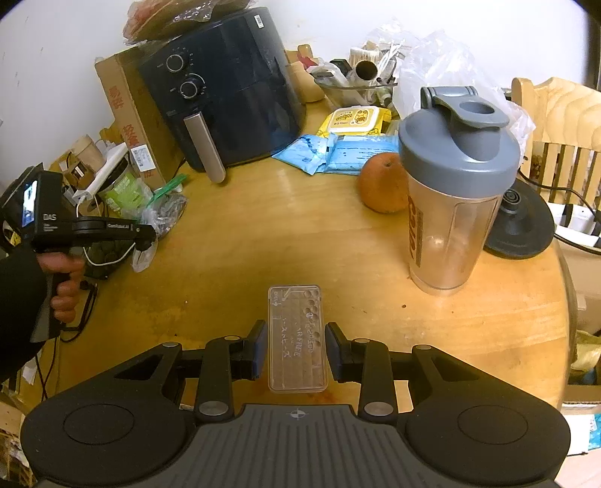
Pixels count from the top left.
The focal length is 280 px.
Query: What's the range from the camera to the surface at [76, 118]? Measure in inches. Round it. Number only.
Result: 31
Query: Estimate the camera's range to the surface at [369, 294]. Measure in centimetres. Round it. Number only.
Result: 30
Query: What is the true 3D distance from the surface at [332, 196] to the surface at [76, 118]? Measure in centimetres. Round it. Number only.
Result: 114
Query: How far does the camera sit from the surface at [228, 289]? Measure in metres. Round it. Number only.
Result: 0.36
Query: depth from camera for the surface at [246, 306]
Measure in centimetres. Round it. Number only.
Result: 34
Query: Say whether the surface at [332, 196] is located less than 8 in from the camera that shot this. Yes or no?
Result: no
